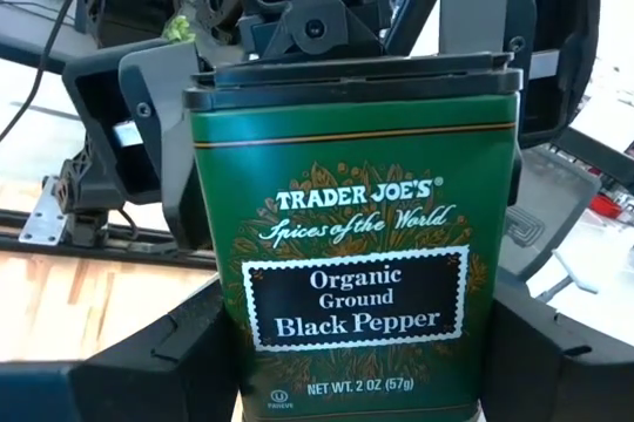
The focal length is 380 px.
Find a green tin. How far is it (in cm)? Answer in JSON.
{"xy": [355, 151], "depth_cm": 6.3}
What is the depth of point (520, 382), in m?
0.069
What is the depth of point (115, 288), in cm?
59.9
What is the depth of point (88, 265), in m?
0.614
